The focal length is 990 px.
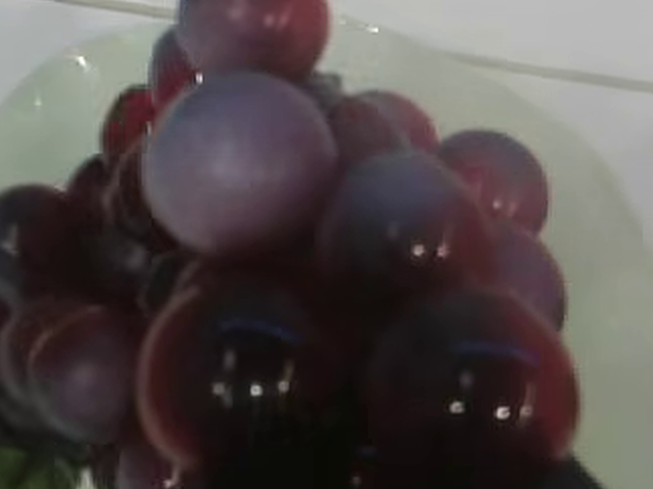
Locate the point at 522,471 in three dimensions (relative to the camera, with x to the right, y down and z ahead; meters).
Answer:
(0.018, 0.021, 0.093)

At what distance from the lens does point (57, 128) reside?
28.9cm

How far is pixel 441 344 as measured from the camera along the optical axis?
8.8 cm

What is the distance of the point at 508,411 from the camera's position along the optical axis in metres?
0.087

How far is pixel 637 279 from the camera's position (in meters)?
0.320

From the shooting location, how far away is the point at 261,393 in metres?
0.094

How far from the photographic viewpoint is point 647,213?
335 millimetres

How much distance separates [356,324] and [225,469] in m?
0.018

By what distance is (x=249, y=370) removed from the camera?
9.3 centimetres

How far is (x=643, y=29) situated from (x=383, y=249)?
30.4 centimetres

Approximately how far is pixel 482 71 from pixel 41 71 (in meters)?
0.149

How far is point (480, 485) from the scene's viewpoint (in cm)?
8.9

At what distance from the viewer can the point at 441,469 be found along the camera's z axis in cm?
8.8

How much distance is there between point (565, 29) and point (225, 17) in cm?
26.7

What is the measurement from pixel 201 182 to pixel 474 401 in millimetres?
35

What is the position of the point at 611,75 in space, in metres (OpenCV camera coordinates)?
(0.104, -0.062, 0.356)

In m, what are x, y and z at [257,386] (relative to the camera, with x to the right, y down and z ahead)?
(-0.006, 0.013, 0.093)
